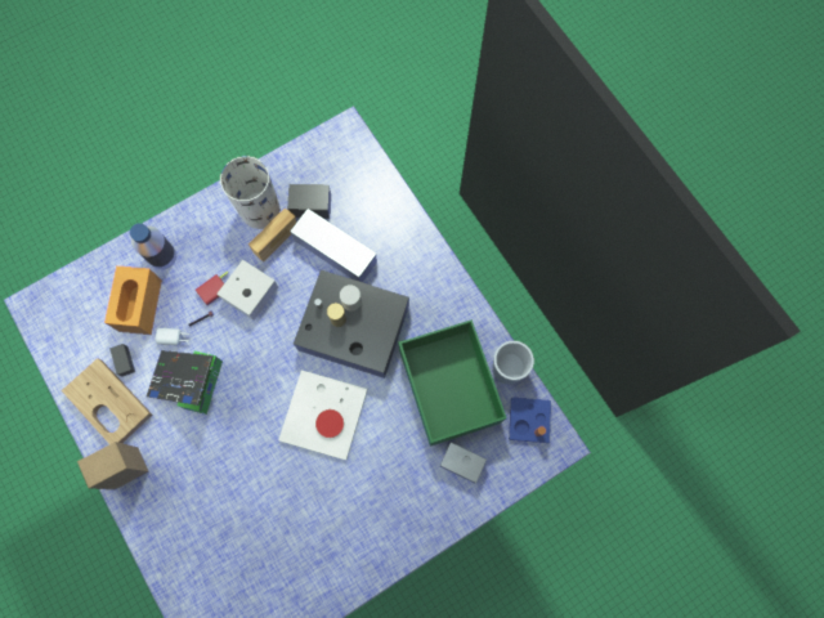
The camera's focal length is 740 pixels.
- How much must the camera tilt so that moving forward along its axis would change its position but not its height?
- 75 deg
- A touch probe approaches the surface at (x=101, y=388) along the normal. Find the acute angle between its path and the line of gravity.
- 0 deg
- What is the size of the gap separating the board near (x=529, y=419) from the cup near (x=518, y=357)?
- 2.2 cm
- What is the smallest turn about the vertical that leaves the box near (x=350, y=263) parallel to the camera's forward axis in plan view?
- 56 deg
